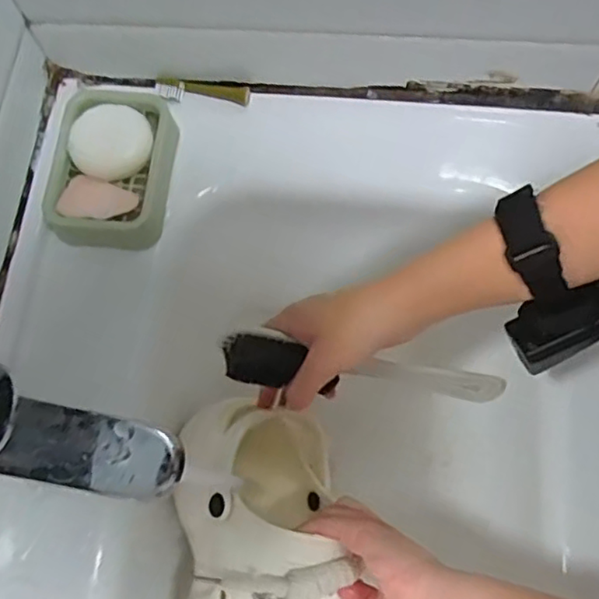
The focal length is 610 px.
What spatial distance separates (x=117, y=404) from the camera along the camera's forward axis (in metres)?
0.465

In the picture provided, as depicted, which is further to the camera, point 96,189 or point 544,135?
point 544,135

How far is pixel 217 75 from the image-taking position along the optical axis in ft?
1.682

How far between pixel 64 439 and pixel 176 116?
315mm

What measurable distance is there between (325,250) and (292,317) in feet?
0.402

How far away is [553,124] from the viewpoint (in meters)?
0.513

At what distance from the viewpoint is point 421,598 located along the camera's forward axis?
319mm

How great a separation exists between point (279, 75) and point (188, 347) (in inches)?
9.33

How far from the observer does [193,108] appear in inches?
20.56

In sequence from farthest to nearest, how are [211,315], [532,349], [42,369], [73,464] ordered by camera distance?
1. [211,315]
2. [42,369]
3. [532,349]
4. [73,464]

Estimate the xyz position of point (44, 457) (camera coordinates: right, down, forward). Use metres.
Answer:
(-0.122, 0.076, 0.294)

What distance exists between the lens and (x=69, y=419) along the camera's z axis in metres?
0.303

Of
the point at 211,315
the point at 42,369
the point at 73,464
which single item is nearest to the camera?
the point at 73,464

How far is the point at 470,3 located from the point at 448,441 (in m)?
0.347

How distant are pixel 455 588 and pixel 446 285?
16.3cm

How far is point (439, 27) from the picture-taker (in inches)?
18.10

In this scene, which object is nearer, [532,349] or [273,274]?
[532,349]

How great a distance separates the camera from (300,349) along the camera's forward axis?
406mm

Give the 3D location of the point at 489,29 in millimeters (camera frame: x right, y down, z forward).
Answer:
(141, -200, 457)

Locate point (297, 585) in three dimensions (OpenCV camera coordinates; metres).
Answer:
(-0.001, 0.176, 0.378)

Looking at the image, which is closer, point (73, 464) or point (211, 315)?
point (73, 464)

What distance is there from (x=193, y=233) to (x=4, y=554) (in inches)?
10.67

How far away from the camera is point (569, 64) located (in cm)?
47.5
